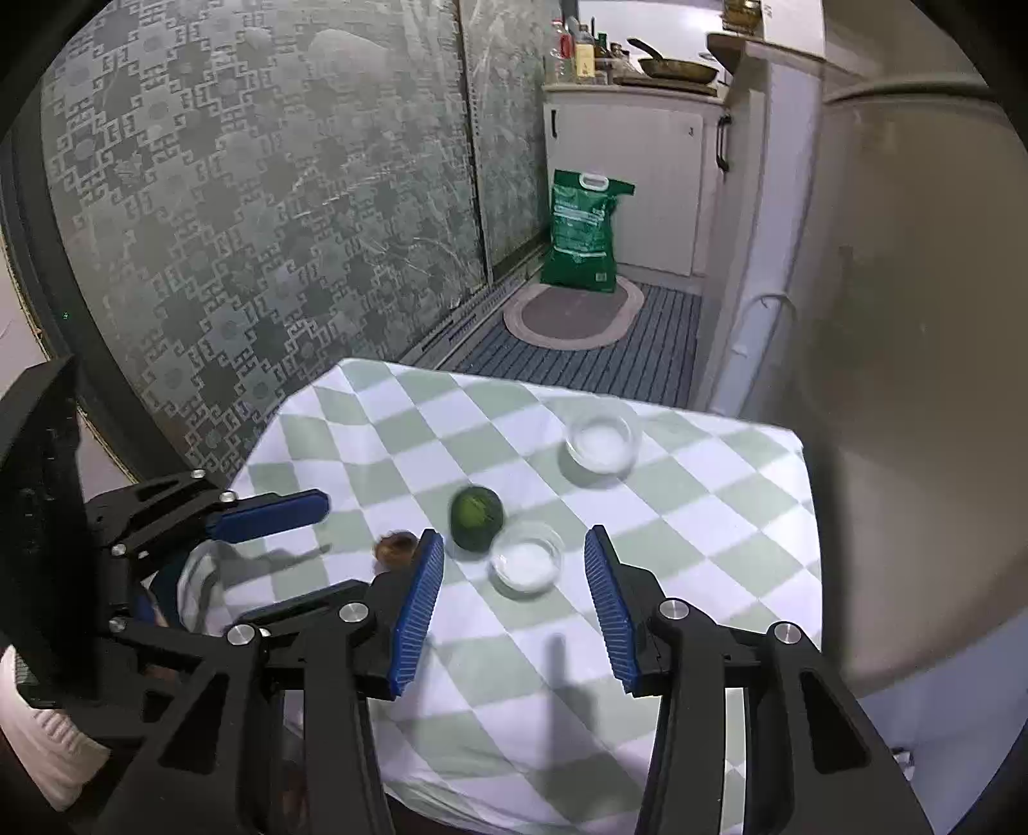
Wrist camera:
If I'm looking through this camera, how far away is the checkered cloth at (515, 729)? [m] 0.110 m, roughly.
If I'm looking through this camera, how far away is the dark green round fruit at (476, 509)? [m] 0.170 m, roughly.
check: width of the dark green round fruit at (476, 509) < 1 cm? No.
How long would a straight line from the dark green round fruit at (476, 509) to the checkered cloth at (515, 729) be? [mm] Roughly 94 mm.
